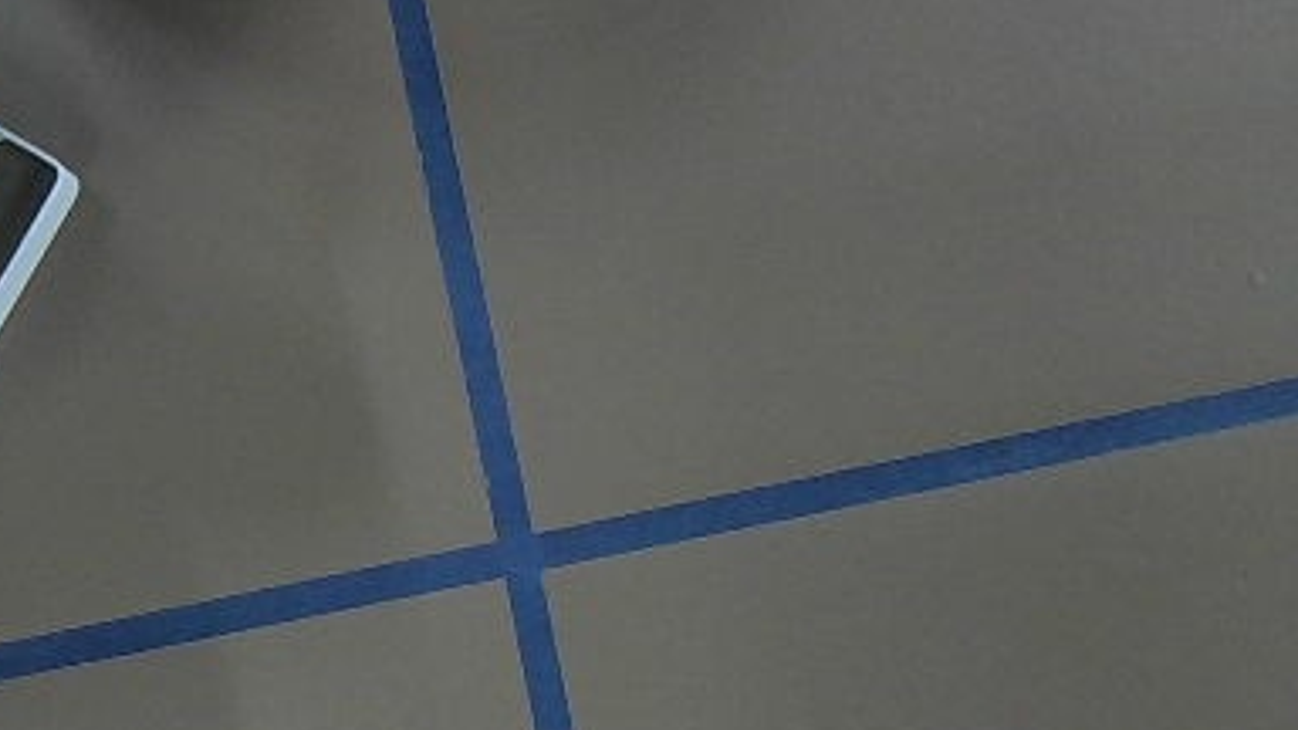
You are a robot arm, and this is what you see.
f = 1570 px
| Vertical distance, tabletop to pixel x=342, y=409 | 0.0 inches |
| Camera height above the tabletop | 16.7 inches |
